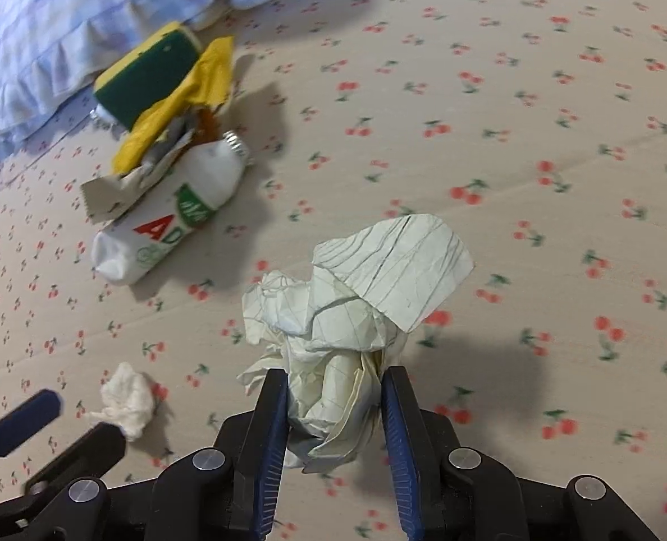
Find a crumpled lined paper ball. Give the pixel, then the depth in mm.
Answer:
(364, 306), 108 mm

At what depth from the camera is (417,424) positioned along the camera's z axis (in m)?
0.088

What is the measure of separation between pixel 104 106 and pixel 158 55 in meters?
0.060

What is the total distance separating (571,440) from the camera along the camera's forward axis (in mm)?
120

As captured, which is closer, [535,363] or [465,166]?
[535,363]

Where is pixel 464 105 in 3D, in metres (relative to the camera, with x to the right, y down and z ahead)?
(0.071, -0.090, 0.189)

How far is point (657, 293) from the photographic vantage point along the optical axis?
12.3cm

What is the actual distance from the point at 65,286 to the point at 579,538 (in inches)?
13.67

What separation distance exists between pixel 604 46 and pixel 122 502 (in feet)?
0.983

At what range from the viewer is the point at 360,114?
0.212 metres

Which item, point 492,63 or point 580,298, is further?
point 492,63

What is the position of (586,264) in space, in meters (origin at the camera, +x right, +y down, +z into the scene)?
(0.108, -0.002, 0.140)

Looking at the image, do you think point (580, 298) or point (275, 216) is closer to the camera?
point (580, 298)

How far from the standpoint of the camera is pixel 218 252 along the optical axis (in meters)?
0.214

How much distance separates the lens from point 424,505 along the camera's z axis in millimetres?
65

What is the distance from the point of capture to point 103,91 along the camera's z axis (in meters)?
0.236

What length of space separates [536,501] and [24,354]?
14.98 inches

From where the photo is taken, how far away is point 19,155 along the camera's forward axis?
369mm
